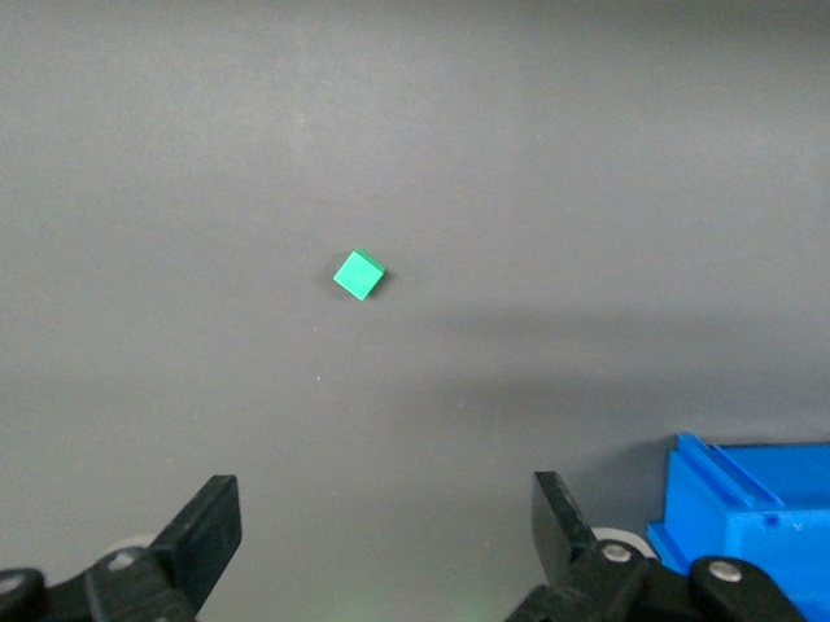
Q1. How much jaw opening does the green cube require?
A1. 3.7 cm.

Q2. Need depth of the green cube from the camera.
A2. 49.5 cm.

